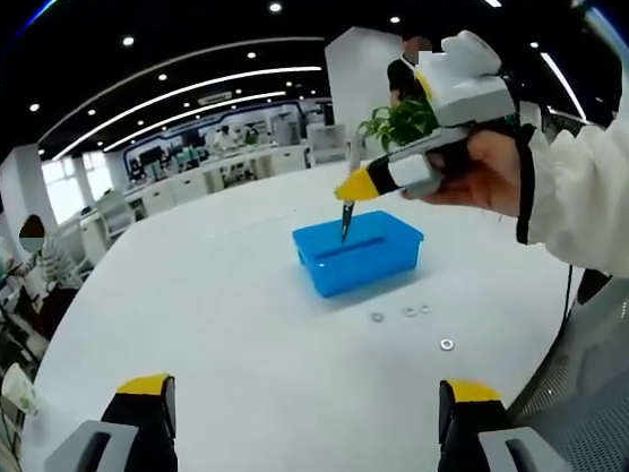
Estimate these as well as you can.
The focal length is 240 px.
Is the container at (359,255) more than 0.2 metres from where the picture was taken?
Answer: yes
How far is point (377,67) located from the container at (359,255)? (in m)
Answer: 3.13
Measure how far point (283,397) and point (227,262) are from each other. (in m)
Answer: 0.29
